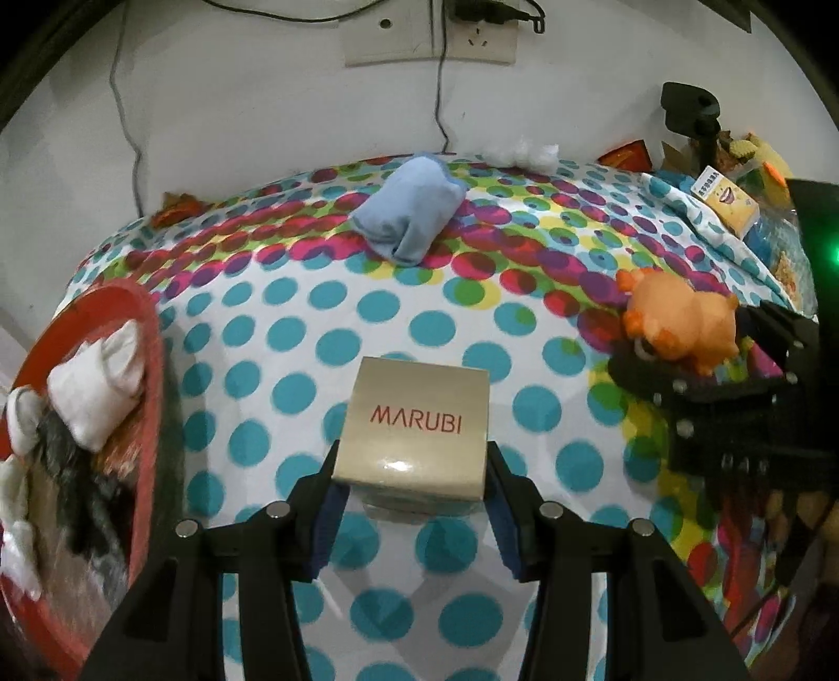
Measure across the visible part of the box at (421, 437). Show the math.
Actual size ~ 4.2 cm
Opposite edges: (343, 428), (486, 445)
Size in pixels = sqrt((486 - 343)**2 + (445 - 428)**2) = 144 px
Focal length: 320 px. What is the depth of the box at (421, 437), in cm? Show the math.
Depth = focal length * actual size / size in pixels = 320 * 4.2 / 144 = 9.3 cm
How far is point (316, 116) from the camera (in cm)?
24.4
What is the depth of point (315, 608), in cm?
9.6
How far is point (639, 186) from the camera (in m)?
0.275
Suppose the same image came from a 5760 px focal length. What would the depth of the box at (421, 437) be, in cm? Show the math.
Depth = focal length * actual size / size in pixels = 5760 * 4.2 / 144 = 168.0 cm
